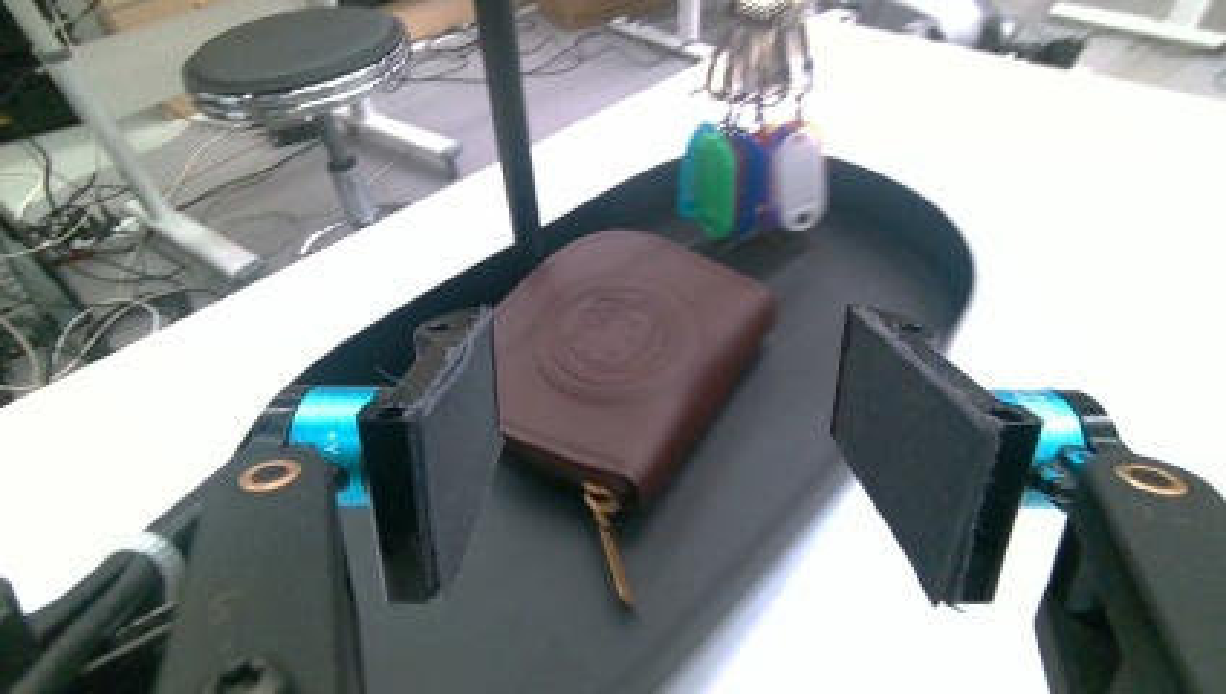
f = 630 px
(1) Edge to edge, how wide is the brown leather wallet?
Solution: 3.5 inches
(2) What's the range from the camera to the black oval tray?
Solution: 10.7 inches
